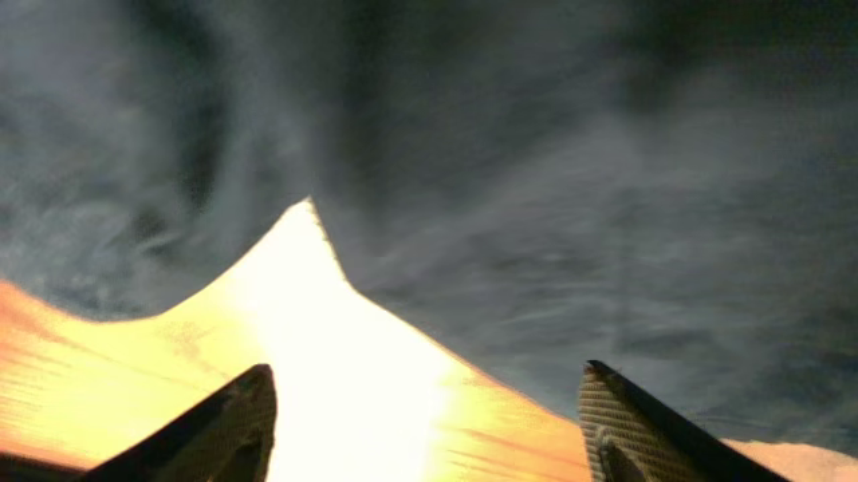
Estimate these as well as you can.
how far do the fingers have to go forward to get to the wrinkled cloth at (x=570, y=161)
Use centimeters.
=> 7.1 cm
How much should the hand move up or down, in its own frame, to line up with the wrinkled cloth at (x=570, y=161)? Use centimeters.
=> up 3.5 cm
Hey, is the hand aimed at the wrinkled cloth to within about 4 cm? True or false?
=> false
